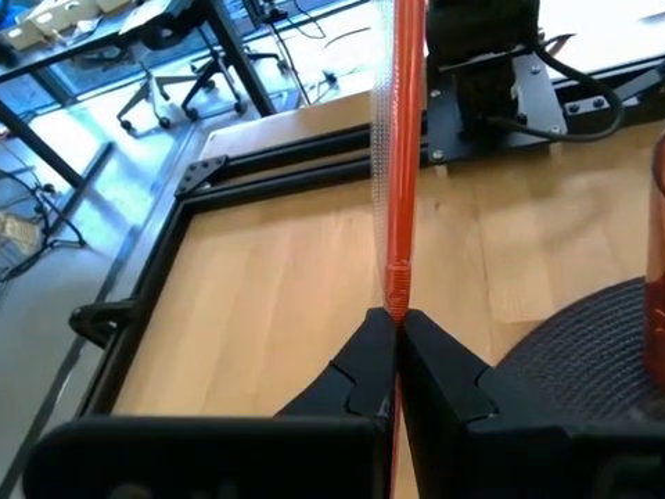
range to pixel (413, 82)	9 centimetres
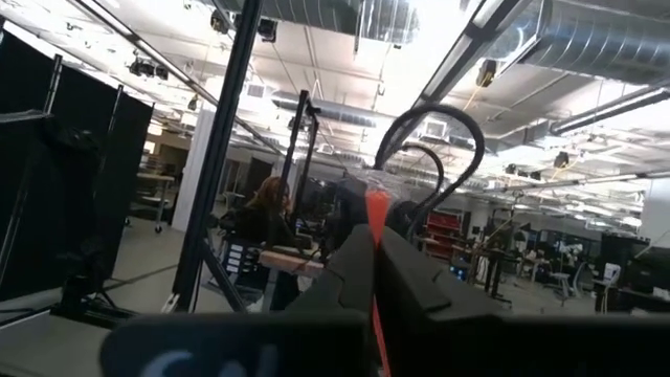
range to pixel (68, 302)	78 centimetres
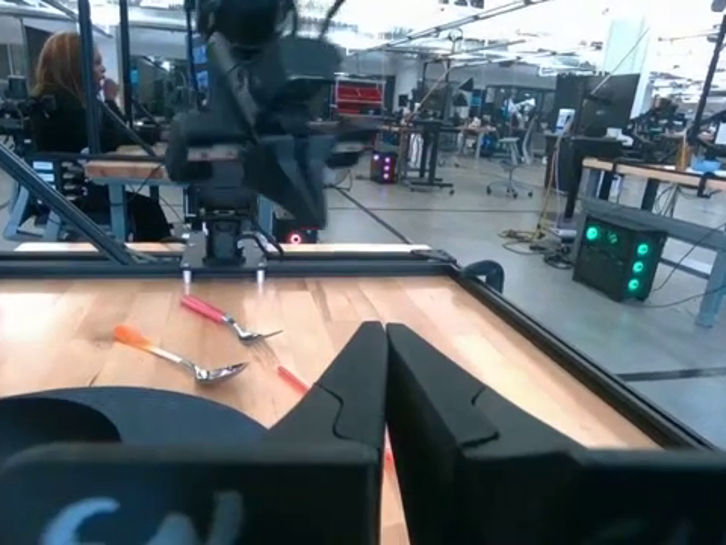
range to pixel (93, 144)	194 centimetres
